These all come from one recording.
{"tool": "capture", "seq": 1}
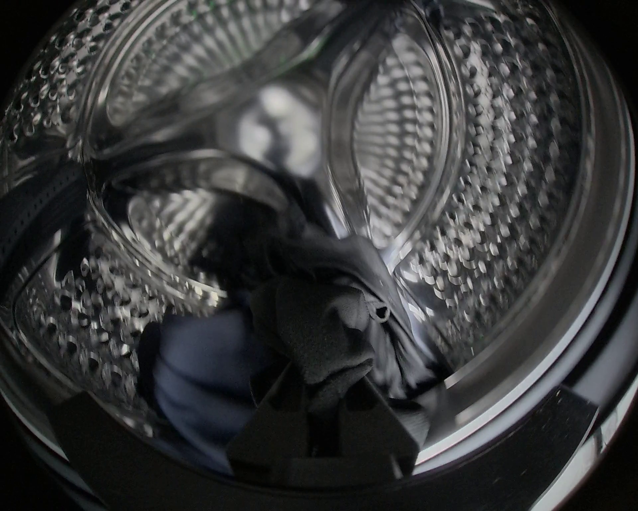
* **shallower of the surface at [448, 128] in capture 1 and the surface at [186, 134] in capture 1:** the surface at [186, 134] in capture 1
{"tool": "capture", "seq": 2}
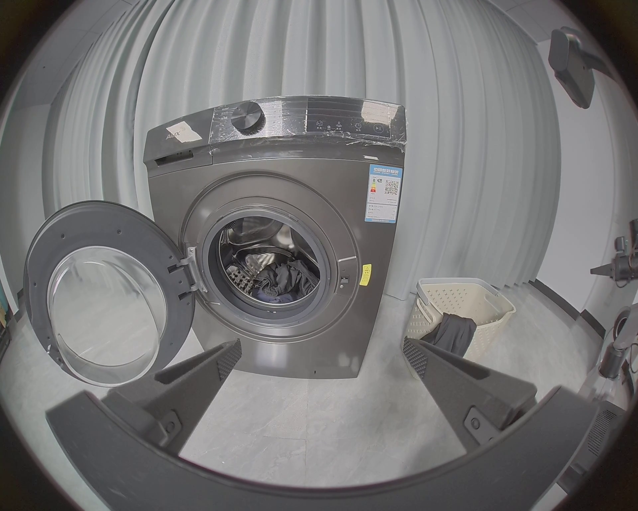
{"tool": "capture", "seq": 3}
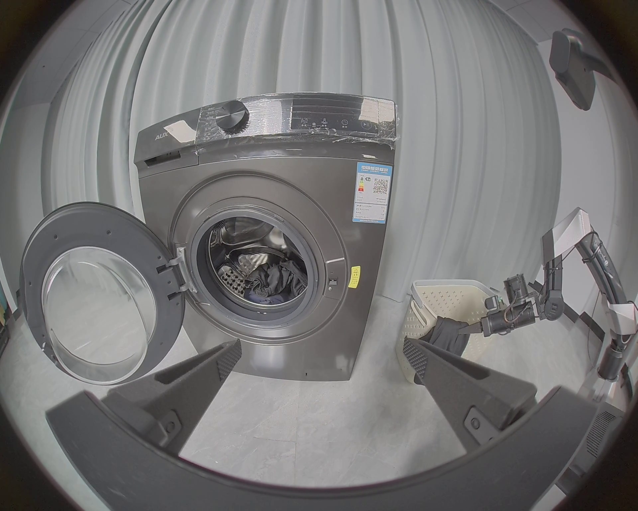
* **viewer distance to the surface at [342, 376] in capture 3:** 54.3 centimetres
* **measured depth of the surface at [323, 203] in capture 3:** 31.3 centimetres
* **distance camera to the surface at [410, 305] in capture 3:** 57.8 centimetres
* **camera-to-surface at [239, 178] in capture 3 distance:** 30.1 centimetres
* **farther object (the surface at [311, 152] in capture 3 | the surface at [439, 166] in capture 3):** the surface at [439, 166] in capture 3
